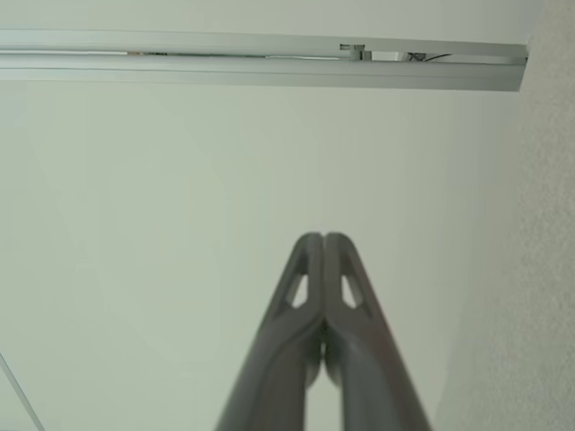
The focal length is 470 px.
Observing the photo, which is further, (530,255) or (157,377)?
(157,377)

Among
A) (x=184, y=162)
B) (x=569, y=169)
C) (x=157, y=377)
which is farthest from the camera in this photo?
(x=157, y=377)

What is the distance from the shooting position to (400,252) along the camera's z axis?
83.2cm

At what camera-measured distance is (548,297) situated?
0.275 meters

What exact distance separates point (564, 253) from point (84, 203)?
30.64 inches

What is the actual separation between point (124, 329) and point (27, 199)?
1.103 ft

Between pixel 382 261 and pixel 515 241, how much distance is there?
0.517m

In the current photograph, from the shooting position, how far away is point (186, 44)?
67.2 centimetres

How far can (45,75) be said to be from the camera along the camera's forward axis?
720 mm

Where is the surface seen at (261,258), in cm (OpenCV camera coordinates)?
(-4.6, 8.0, 87.5)

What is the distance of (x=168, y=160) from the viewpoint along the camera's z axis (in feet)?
2.541

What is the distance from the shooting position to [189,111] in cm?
72.1

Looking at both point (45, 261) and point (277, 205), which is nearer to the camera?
point (277, 205)

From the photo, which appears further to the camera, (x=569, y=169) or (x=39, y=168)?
(x=39, y=168)

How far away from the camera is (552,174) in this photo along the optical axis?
281 mm

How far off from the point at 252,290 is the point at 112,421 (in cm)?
63.0

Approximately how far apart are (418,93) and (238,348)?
25.90 inches

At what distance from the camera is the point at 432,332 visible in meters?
0.949

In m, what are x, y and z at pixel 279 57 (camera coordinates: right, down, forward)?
(-0.010, -0.224, 0.669)

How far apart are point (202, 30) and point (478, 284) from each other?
19.43 inches

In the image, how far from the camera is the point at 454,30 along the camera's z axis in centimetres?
61.9

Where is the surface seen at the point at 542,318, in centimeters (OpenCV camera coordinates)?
(16.3, 6.6, 28.5)

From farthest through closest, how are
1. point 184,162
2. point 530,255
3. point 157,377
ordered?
1. point 157,377
2. point 184,162
3. point 530,255
